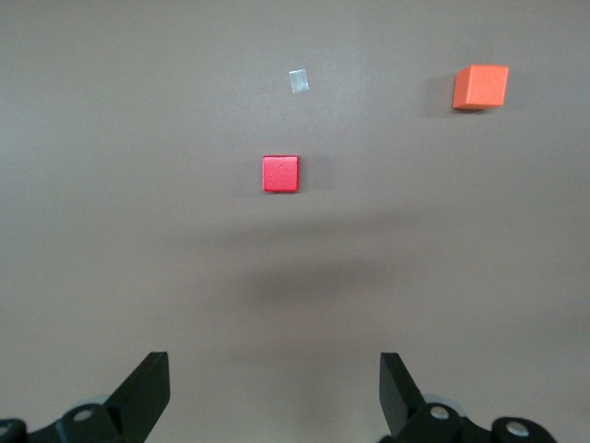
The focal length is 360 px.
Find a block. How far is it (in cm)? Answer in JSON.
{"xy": [480, 85], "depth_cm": 45.8}
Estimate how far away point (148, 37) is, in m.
0.499
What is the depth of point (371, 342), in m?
0.596
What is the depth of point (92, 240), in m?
0.566
